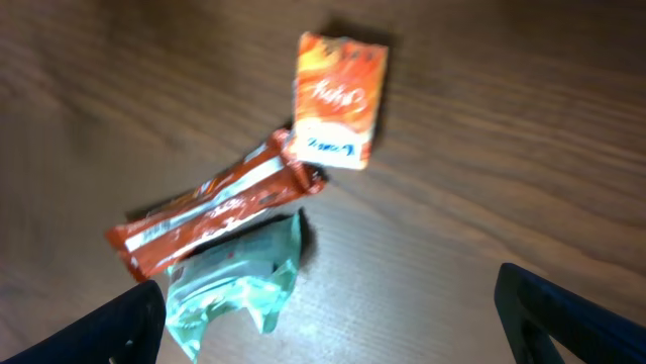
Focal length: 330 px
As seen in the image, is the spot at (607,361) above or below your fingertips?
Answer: Below.
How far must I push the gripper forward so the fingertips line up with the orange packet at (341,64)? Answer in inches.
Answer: 5.0 in forward.
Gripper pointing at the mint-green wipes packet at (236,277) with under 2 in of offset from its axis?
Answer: No
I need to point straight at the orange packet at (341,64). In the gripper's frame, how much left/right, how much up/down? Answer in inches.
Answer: 0.5 in right, then 2.1 in up.
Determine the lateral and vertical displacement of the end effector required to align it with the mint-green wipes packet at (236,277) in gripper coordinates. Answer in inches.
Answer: 2.1 in left, then 2.8 in down.
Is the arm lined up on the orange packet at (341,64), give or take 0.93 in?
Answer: No
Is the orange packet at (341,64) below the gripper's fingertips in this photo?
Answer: No.
